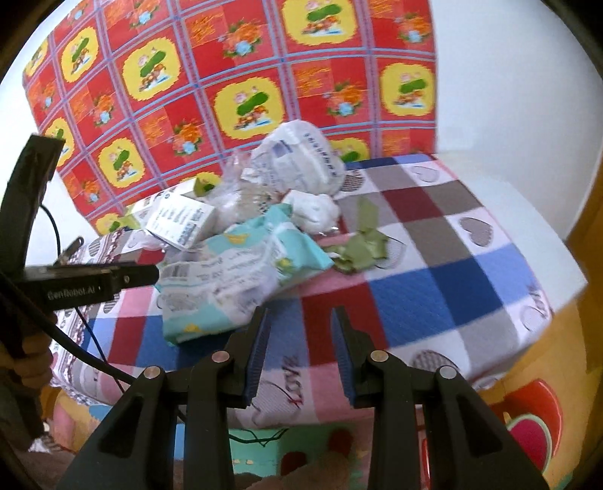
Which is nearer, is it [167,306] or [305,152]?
[167,306]

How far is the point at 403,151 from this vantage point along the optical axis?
0.408m

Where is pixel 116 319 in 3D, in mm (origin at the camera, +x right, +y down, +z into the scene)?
(-290, 104, 266)

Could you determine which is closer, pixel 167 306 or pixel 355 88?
pixel 167 306

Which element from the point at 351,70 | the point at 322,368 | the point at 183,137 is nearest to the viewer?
the point at 322,368

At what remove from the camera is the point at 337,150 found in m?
0.404

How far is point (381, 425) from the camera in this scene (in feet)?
0.152

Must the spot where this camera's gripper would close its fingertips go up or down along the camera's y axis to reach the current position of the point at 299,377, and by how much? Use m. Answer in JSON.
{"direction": "down", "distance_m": 0.073}

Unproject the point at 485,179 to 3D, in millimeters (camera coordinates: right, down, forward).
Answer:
(345, -138, 319)

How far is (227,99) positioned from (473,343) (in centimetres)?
46.8

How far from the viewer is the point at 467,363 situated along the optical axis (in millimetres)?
154

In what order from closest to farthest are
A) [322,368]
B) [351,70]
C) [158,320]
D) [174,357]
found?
[322,368], [174,357], [158,320], [351,70]

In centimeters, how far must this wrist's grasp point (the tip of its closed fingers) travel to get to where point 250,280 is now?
8.3

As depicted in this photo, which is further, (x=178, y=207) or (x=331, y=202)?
(x=178, y=207)

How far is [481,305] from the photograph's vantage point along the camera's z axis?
7.29 inches

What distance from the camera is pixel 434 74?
28.3cm

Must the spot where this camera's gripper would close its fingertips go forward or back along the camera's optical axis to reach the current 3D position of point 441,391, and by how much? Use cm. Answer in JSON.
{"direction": "back", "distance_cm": 7.5}

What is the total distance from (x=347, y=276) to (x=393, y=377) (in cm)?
18.6

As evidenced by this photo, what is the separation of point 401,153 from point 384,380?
0.460 metres

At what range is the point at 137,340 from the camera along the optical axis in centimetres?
23.6

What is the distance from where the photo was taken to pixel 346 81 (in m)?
0.306

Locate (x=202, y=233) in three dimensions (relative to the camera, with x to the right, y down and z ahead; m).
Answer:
(-0.140, -0.026, 0.306)

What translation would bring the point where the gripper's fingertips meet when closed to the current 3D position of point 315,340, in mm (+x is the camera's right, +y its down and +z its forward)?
(11, 45, 77)

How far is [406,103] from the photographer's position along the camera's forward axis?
33.3 cm

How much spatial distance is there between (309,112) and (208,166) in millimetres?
211

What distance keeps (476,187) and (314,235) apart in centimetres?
29.8

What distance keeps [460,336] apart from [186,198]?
1.311 feet
